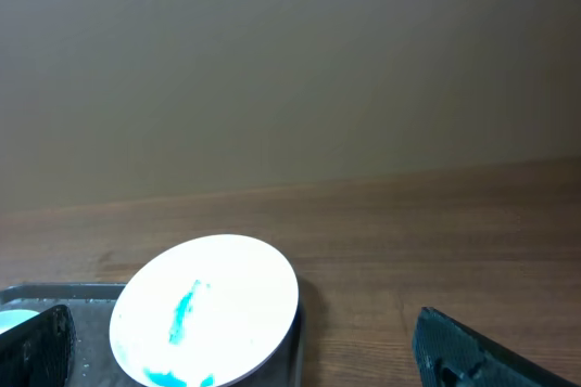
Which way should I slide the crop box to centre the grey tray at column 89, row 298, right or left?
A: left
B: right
A: left
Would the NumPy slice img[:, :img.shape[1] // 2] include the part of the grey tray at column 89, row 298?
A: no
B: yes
B: yes
